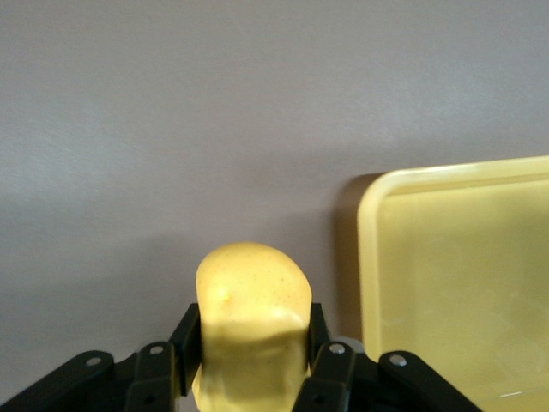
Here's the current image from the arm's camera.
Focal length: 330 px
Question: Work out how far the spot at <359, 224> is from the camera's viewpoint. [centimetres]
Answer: 27.3 centimetres

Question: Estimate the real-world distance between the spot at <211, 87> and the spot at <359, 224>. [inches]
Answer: 6.3 inches

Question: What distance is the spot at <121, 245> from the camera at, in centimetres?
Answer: 26.3 centimetres

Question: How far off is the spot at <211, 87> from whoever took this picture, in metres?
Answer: 0.257 metres

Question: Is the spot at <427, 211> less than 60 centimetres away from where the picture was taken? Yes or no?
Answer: yes

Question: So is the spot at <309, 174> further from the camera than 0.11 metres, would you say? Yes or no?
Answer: yes

